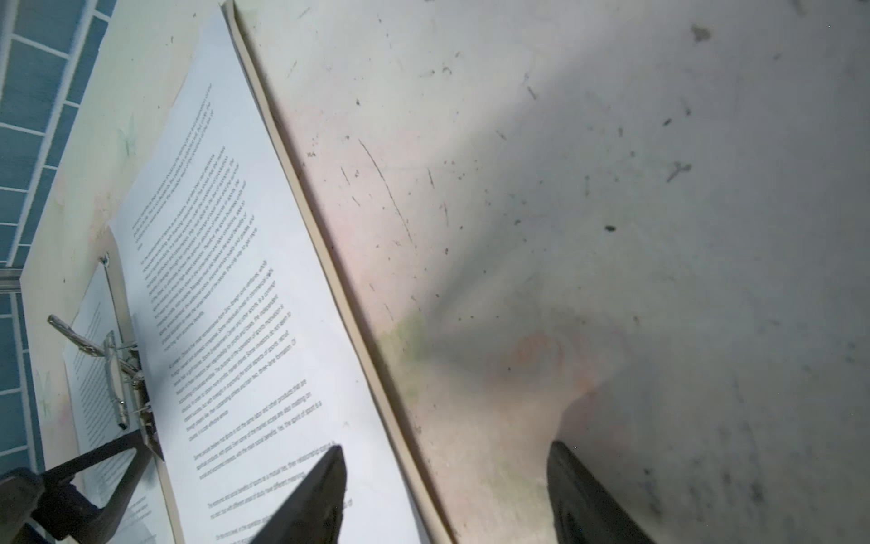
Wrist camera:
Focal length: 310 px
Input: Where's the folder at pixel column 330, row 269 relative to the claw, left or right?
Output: left
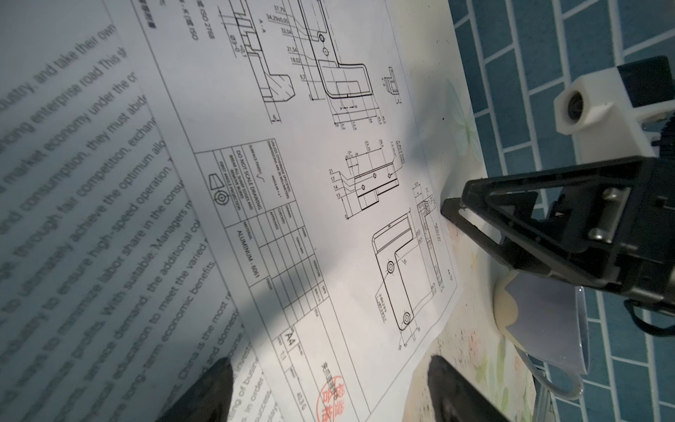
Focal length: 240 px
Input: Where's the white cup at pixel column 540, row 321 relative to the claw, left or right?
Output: right
